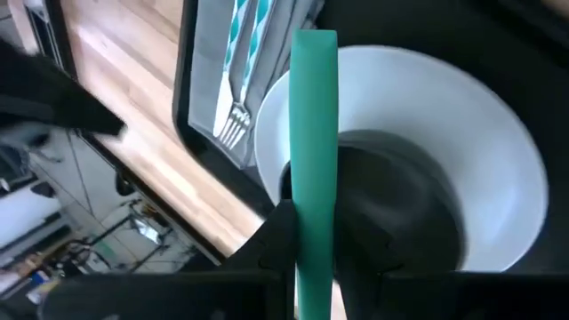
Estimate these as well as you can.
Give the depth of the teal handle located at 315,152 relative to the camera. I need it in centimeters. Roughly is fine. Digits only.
8

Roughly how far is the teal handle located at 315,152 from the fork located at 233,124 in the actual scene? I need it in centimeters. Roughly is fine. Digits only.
28

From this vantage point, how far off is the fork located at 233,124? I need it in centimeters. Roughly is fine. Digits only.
35

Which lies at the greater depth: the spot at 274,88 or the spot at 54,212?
spot at 54,212

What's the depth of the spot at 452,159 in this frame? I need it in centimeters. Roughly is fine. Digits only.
24

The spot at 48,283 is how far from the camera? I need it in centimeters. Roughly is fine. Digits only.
251

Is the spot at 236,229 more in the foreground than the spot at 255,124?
no

